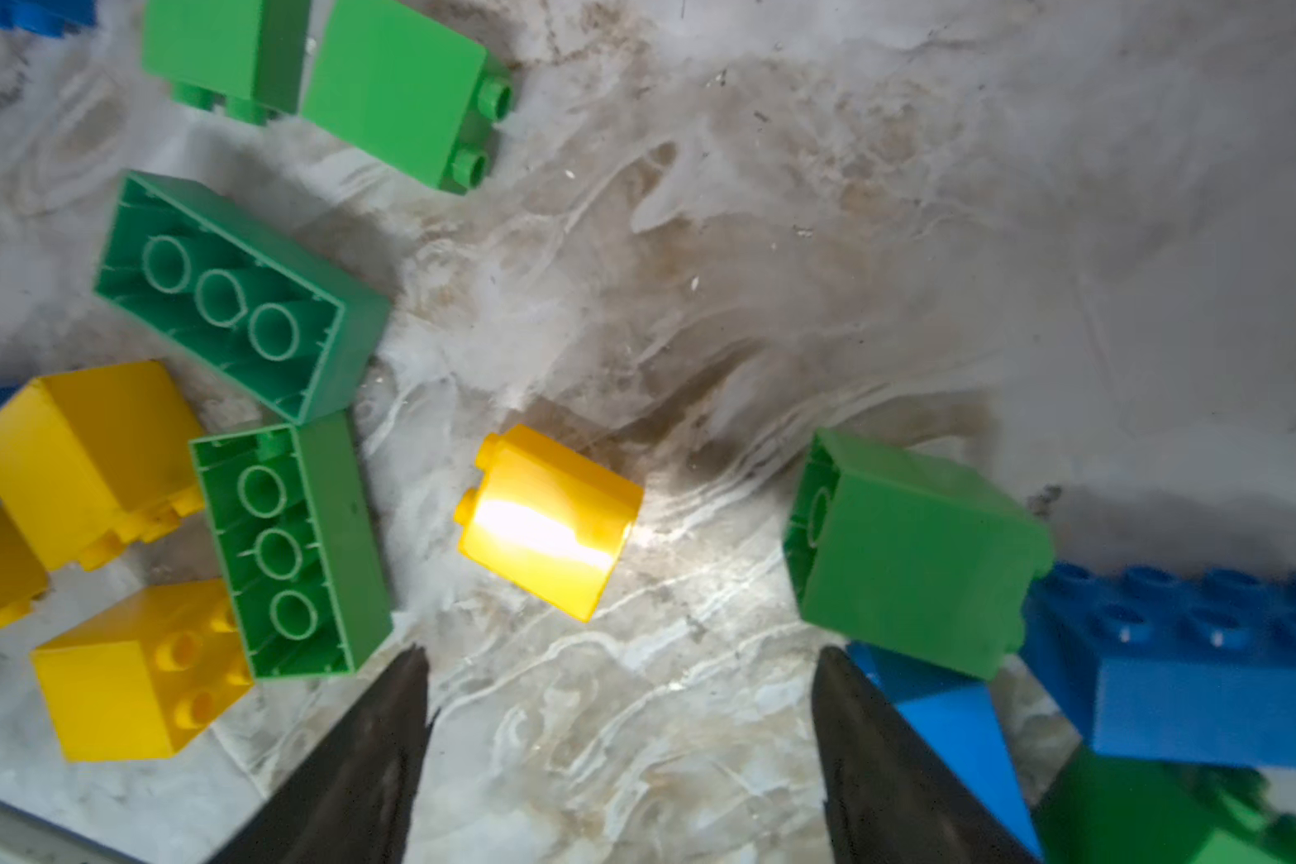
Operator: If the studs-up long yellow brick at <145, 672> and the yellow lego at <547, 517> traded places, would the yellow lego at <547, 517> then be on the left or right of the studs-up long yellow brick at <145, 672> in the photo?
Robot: left
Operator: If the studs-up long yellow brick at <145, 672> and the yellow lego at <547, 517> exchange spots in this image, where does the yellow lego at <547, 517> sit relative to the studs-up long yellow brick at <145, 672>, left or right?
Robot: left
